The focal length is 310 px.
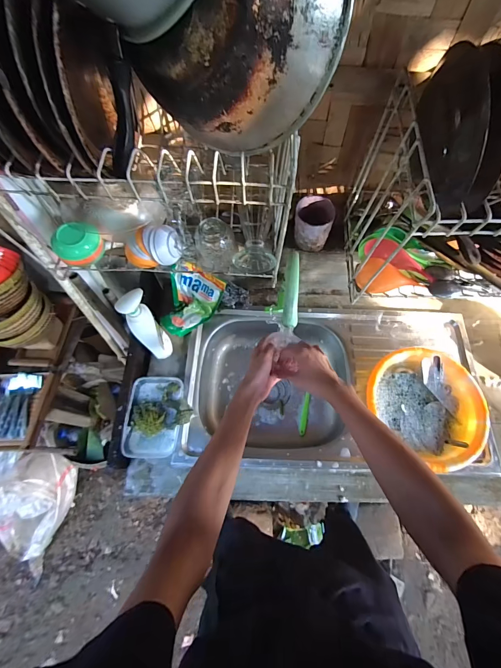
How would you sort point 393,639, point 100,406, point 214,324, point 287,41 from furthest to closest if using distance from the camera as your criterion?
point 100,406
point 214,324
point 393,639
point 287,41

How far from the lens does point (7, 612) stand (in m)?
1.451

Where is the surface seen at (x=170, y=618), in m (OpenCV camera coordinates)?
(-0.070, 0.255, 0.319)

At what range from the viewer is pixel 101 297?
825 mm

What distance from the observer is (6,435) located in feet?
3.306

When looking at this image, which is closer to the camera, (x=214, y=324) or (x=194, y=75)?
(x=194, y=75)

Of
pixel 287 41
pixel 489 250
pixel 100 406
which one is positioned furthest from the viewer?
pixel 100 406

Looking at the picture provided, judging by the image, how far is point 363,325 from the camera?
2.830ft

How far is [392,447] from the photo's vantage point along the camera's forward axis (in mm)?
443

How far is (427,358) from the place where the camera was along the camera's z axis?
0.732m

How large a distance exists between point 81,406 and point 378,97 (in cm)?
137.9

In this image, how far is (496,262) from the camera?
0.542m

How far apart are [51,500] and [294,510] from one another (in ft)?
3.311

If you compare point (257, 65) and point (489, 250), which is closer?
point (257, 65)

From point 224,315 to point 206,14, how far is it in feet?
2.250

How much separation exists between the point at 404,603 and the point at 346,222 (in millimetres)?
1508

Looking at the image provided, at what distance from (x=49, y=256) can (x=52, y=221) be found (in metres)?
0.110

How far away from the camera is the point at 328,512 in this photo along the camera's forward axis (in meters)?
1.262

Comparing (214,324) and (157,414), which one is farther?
(214,324)

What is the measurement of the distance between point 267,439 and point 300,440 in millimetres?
89

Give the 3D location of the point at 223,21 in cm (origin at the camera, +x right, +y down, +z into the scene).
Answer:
(-2.1, -25.7, 23.4)

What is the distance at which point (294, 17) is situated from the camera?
9.06 inches

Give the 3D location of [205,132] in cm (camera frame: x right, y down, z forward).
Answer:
(-5.0, -23.5, 34.5)
